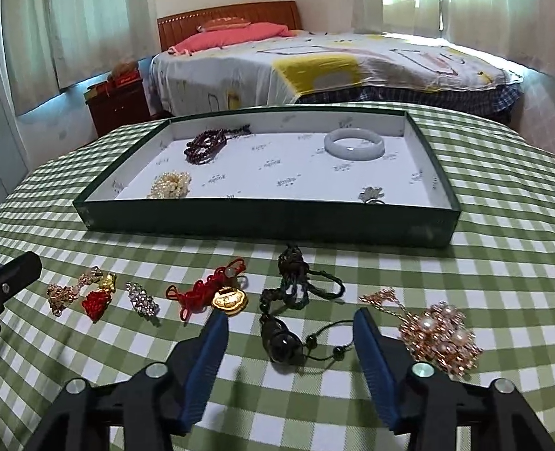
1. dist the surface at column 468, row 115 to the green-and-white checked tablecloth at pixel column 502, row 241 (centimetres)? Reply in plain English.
Around 40.4cm, point to point.
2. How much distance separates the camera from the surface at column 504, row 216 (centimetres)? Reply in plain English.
20.1cm from the camera.
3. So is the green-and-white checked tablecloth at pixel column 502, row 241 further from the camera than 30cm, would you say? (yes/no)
No.
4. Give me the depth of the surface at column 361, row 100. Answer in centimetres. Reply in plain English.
Estimated at 63.0cm.
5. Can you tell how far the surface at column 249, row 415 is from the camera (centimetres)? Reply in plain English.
Estimated at 11.4cm.
